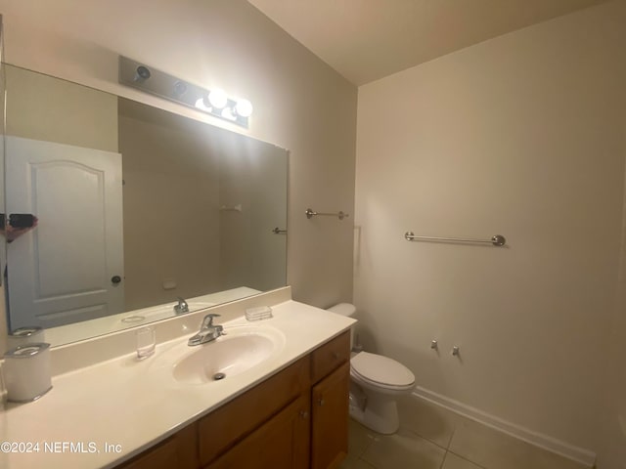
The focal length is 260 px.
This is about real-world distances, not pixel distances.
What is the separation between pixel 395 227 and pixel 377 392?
1178 mm

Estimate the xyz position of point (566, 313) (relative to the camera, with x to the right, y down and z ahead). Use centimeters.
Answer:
(147, 46, 150)

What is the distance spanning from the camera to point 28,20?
2.62ft

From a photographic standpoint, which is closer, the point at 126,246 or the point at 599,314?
the point at 126,246

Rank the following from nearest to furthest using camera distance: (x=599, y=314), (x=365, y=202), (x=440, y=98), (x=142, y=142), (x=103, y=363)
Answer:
(x=103, y=363), (x=142, y=142), (x=599, y=314), (x=440, y=98), (x=365, y=202)

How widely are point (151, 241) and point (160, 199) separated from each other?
0.63ft

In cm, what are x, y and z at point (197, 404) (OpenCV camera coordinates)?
(-32, 47, 72)

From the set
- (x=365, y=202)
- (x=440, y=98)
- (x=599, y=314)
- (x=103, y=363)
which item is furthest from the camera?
(x=365, y=202)

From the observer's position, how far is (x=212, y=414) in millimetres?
740

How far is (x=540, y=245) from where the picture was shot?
1.55 meters

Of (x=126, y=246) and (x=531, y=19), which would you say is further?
(x=531, y=19)

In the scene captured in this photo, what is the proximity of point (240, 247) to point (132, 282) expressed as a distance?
1.83ft

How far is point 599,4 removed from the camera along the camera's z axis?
4.48 ft

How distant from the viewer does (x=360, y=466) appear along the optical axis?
144 cm

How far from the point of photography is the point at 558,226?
4.92ft

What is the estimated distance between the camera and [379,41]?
66.7 inches

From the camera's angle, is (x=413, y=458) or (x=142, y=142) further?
(x=413, y=458)

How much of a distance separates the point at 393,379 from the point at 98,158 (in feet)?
6.11

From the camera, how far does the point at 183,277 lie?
4.10 ft

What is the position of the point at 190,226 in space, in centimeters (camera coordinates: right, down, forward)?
(-60, -4, 127)

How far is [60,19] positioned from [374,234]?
6.73 feet

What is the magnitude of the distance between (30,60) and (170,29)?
524 mm

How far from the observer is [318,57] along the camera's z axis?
6.07 ft
